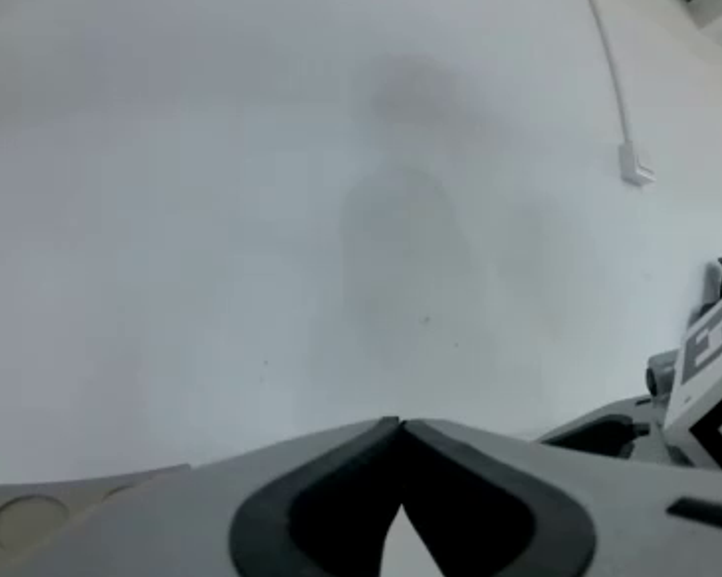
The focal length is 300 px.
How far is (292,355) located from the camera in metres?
0.44

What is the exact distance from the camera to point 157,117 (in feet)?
1.33

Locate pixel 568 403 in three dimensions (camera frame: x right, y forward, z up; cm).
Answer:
(40.3, 48.8, -23.4)

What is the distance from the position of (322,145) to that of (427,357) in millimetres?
372

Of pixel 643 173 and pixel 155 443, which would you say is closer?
pixel 155 443

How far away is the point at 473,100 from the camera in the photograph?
461 mm

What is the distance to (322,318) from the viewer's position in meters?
0.44

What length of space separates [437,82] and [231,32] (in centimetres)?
38.3

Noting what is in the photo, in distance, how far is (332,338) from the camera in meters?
0.44

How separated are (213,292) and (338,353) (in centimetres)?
20.5

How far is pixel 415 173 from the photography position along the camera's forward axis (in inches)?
17.79

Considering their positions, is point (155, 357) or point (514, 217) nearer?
point (155, 357)

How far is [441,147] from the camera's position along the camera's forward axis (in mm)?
456

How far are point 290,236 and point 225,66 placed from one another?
12.74 inches

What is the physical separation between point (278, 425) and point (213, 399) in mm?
106

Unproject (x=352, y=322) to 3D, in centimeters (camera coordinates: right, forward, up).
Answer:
(-1.4, 44.5, -5.0)

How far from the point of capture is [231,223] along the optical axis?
425mm

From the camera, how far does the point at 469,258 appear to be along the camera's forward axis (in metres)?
0.46

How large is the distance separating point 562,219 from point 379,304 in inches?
15.23

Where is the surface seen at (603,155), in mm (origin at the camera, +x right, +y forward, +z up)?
(529, 495, 293)
